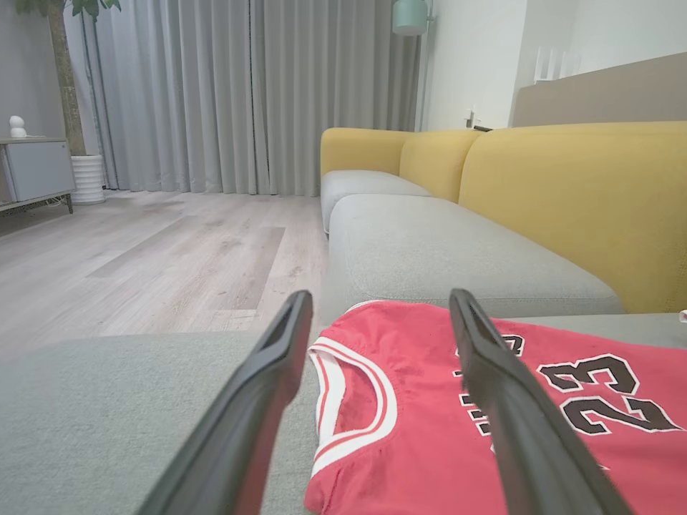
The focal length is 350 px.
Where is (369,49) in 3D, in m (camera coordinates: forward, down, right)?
(3.319, -1.951, 0.249)

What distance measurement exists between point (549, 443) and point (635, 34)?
189.2cm

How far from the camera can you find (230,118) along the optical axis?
11.154 ft

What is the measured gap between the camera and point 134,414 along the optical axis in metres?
0.274

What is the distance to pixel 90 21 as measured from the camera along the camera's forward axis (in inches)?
121.20

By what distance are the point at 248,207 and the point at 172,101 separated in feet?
4.336

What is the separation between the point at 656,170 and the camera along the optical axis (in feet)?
2.083

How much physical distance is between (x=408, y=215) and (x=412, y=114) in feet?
9.187

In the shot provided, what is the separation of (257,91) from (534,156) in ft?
9.652

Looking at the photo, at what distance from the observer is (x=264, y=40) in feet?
10.620

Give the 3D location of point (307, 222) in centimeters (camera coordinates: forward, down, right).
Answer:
(252.9, -25.0, -25.0)

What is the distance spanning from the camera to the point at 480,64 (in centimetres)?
207.3

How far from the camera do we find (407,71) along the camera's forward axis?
3397mm

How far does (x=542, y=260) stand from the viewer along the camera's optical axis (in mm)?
734

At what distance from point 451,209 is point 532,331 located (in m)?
1.010

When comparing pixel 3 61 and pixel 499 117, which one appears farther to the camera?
pixel 3 61

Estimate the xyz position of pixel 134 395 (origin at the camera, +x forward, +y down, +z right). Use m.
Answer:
(0.297, 0.115, -0.172)

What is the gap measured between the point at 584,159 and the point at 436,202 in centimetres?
60.1

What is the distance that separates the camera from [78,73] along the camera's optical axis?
315.7 cm

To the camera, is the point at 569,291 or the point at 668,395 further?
the point at 569,291

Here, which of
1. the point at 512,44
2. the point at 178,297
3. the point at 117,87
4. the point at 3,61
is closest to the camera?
the point at 178,297

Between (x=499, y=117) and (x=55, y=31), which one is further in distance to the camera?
(x=55, y=31)

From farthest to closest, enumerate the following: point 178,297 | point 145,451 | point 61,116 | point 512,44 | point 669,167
point 61,116 → point 512,44 → point 178,297 → point 669,167 → point 145,451
